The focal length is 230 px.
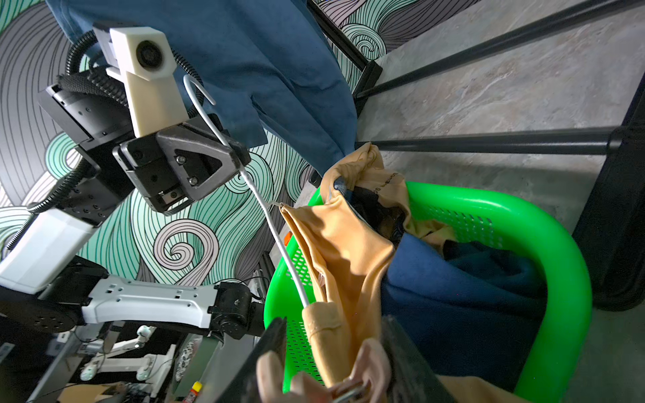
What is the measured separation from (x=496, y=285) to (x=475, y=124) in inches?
10.54

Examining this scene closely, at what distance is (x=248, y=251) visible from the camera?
814 millimetres

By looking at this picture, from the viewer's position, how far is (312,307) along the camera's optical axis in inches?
5.40

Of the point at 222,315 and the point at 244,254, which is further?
the point at 244,254

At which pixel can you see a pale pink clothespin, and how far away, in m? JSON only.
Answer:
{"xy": [373, 363], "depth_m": 0.073}

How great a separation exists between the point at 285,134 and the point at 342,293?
0.344 m

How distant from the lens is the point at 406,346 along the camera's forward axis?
0.076 meters

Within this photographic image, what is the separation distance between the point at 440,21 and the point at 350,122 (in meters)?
0.329

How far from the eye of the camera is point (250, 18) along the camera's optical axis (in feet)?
1.468

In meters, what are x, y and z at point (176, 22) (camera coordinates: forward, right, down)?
(0.362, -0.244, -0.265)

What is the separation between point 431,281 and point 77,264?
22.13 inches

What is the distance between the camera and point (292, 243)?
0.432m

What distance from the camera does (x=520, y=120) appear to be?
0.285 meters

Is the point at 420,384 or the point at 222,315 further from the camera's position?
the point at 222,315

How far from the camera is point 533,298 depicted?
0.148 m

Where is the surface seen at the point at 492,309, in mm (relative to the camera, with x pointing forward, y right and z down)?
(146, 106, 66)

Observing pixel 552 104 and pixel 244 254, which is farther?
pixel 244 254

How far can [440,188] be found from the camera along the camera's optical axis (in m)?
0.218
